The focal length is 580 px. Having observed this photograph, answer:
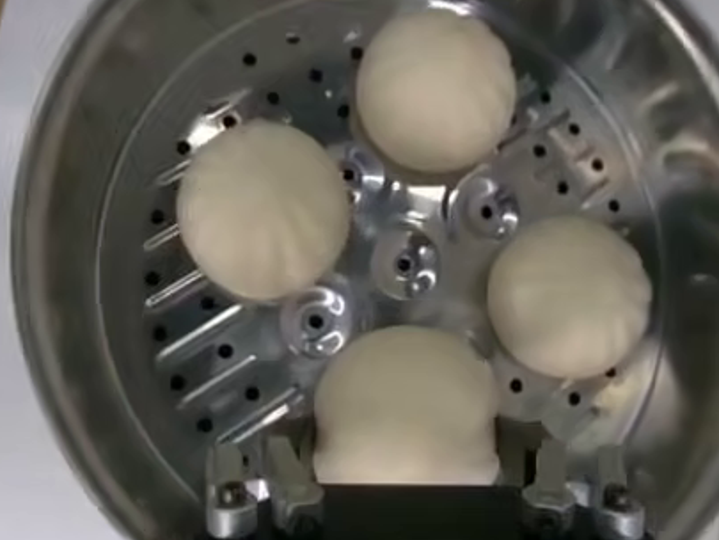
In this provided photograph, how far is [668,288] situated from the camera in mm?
263

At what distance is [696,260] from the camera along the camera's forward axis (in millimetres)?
251

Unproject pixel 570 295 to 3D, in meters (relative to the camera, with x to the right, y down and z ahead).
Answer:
(0.090, 0.011, 0.244)

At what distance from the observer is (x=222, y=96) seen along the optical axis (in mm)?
301

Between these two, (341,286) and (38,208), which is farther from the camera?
(341,286)

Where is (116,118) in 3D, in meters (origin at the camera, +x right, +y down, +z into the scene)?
(-0.106, -0.066, 0.258)

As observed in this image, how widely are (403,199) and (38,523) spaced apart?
31.2cm

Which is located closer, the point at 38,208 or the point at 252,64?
the point at 38,208

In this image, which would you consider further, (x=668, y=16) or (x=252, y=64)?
(x=252, y=64)

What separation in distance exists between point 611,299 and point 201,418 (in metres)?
0.192

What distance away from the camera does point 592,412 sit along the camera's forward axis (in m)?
0.272

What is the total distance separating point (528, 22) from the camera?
0.962ft

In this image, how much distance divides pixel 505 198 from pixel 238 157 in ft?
0.428

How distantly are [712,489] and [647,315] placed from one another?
8.4cm

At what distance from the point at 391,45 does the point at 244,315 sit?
14.2 centimetres

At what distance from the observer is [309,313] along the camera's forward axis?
0.905 ft

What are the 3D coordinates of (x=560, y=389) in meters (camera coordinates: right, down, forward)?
(0.098, 0.059, 0.279)

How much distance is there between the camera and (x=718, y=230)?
24.3 centimetres

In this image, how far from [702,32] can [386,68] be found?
13.3 centimetres

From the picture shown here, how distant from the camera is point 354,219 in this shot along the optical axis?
28.4cm

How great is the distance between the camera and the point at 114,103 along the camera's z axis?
0.251m
